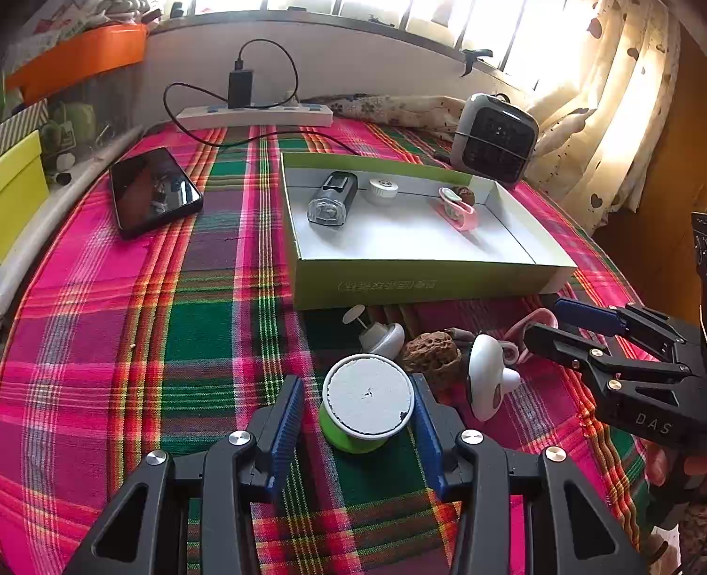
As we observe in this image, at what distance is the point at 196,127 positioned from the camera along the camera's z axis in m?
0.355

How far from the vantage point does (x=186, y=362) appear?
12.2cm

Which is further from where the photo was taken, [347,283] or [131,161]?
[131,161]

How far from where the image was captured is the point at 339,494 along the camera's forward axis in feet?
0.316

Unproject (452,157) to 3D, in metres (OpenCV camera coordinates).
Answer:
(0.145, -0.194, 0.381)

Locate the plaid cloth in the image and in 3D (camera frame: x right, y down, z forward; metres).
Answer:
(119, 365), at (-0.121, 0.038, 0.109)

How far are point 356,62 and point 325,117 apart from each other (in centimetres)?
18.6

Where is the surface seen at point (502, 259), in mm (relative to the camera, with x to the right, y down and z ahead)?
(136, -27, 240)

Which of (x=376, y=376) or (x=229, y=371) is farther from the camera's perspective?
(x=229, y=371)

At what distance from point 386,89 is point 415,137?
0.449 feet

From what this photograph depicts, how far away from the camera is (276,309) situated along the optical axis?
0.156 m

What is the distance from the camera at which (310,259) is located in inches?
5.14

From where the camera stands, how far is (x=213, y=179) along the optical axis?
0.244 meters

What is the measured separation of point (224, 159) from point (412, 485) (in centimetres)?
33.7

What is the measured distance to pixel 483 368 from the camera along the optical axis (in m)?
0.121

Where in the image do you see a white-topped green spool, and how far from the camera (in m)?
[367, 403], 0.097 m

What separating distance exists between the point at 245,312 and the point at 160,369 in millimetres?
56

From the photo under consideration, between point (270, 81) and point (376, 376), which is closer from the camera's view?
point (376, 376)

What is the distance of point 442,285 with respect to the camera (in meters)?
0.169
